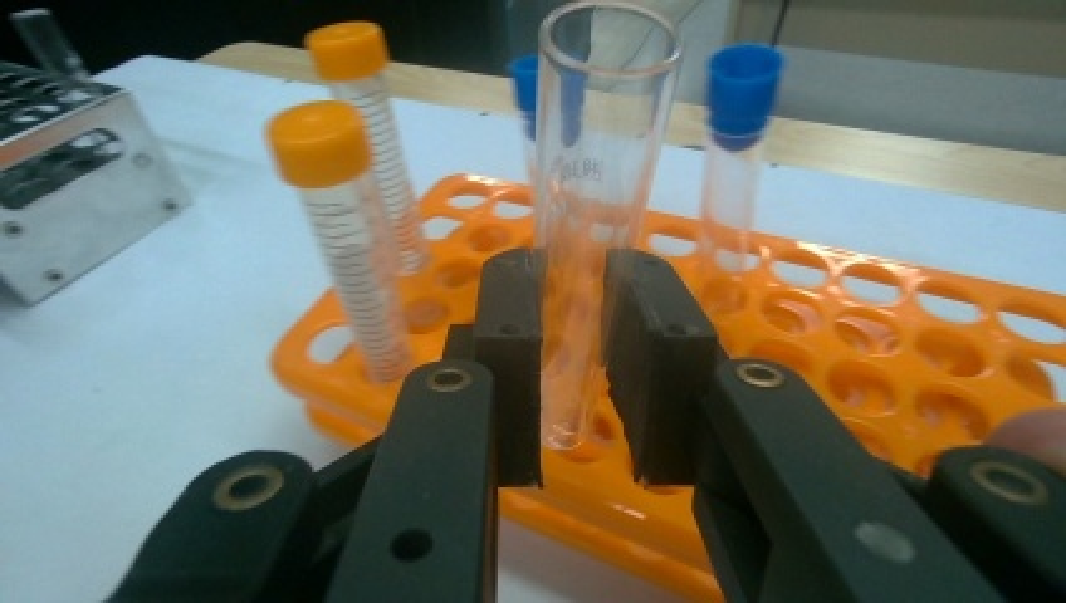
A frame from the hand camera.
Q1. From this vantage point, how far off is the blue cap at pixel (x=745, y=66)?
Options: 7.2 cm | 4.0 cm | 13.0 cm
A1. 13.0 cm

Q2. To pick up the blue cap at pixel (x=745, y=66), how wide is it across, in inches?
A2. 0.6 in

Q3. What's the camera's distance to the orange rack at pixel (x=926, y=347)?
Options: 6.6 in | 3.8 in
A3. 6.6 in

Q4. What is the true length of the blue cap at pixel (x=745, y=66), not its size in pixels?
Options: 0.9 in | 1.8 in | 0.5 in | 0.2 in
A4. 0.9 in

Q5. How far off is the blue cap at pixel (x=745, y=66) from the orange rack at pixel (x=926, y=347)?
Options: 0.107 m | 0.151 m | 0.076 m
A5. 0.107 m

